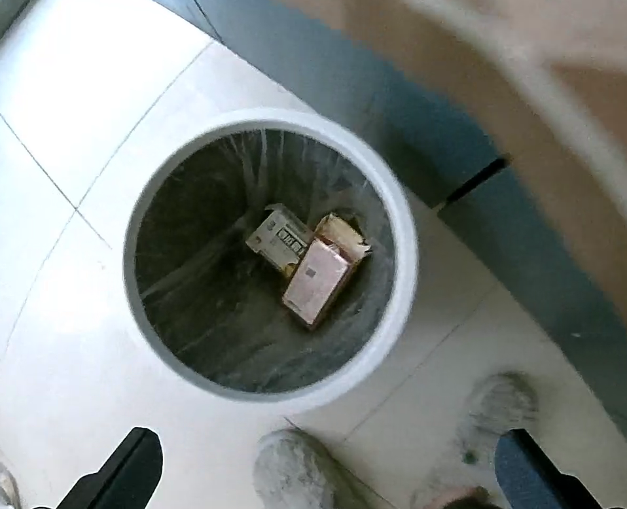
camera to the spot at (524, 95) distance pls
roughly 0.086 metres
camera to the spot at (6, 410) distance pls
roughly 0.604 metres
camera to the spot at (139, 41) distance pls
roughly 0.578 metres
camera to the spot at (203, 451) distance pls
roughly 0.553 metres
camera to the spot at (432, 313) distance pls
roughly 0.521 metres
